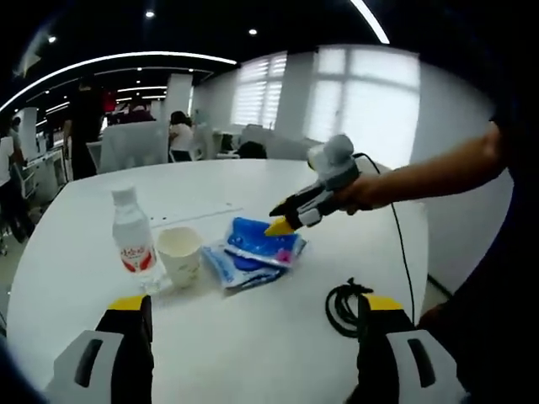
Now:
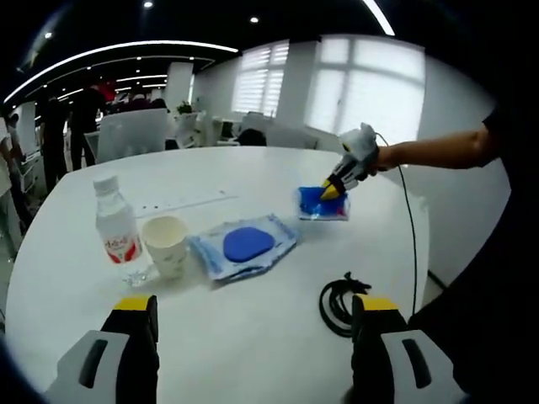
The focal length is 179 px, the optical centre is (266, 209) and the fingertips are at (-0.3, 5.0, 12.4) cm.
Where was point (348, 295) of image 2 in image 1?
[352, 298]
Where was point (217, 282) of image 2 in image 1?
[229, 290]
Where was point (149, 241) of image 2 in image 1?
[165, 251]
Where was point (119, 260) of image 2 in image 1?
[134, 269]
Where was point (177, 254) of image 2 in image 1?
[191, 263]
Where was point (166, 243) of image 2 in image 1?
[181, 253]
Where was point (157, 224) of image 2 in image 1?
[172, 234]
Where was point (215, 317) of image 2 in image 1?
[228, 323]
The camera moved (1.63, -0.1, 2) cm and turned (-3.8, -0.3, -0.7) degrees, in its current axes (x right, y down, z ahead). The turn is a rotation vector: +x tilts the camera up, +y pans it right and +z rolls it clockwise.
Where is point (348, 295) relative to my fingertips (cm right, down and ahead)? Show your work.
Same point in image 1: (352, 298)
Lens distortion: too large to triangulate
Estimated depth ≈ 25.8 cm
Right of the camera ≈ 14.0 cm
Down from the camera ≈ 14.7 cm
From the fingertips = (right, down, depth) - fingertips = (14.0, 14.7, 25.8) - (-0.3, 5.0, 12.4) = (14.3, 9.7, 13.4) cm
Between the fingers? no
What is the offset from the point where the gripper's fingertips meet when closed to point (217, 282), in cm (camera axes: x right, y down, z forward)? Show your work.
Same point in image 1: (229, 290)
Lens distortion: too large to triangulate
Estimated depth ≈ 25.8 cm
Right of the camera ≈ -7.7 cm
Down from the camera ≈ 11.5 cm
From the fingertips = (right, down, depth) - fingertips = (-7.7, 11.5, 25.8) - (-0.3, 5.0, 12.4) = (-7.4, 6.5, 13.4) cm
Between the fingers? no
